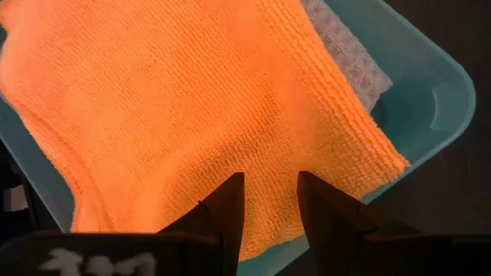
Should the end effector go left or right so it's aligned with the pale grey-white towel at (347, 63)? Right.
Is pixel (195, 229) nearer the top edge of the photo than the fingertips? No.
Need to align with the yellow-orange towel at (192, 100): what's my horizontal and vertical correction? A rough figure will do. Left: 36 millimetres, then up: 32 millimetres.
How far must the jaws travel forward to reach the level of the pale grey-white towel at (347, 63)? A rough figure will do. Approximately 27 millimetres.
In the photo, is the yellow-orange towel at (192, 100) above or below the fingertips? Above.
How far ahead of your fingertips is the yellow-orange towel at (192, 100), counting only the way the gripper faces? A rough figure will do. Approximately 20 millimetres.
